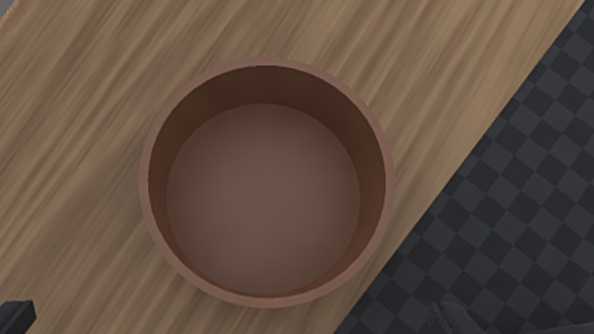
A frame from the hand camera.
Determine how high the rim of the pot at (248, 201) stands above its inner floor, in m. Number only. 0.039
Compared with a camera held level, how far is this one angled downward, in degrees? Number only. 74
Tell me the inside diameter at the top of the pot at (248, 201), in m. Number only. 0.096
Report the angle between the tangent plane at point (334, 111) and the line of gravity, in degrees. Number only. 2
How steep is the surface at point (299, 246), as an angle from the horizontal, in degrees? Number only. 0
